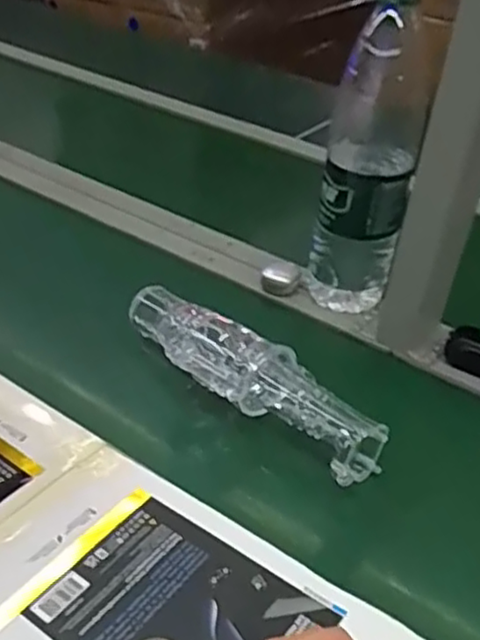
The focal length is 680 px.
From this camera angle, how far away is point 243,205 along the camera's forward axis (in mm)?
1923

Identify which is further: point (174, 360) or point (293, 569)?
point (174, 360)

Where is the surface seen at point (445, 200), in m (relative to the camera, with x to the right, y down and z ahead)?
(0.181, -0.101, 0.650)

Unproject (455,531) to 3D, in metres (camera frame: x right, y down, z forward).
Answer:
(0.285, 0.280, 0.885)

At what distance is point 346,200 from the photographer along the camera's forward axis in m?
0.727

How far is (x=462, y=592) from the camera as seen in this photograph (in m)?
0.888

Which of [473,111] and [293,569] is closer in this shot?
[293,569]

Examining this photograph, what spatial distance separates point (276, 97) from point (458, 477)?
878 mm

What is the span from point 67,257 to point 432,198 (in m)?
0.478

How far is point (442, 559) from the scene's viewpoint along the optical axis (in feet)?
2.948

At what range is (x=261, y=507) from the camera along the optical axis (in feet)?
3.042

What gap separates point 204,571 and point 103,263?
52.4 centimetres

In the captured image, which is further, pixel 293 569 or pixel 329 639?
pixel 293 569

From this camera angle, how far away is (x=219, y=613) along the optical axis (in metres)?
0.466

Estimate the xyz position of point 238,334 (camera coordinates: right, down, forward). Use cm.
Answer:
(-0.2, 1.7, 66.4)

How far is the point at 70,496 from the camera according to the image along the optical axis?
0.541 meters

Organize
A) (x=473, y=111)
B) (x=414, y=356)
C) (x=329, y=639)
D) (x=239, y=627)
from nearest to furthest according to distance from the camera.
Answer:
(x=329, y=639), (x=239, y=627), (x=473, y=111), (x=414, y=356)

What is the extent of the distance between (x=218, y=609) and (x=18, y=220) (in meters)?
0.623

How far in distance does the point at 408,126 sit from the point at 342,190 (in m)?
0.086

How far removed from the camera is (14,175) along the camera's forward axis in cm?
109.7

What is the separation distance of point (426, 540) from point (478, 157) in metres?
0.507

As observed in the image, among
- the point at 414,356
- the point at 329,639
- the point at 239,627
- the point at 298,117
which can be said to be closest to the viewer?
the point at 329,639

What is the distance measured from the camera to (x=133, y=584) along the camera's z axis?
0.478m
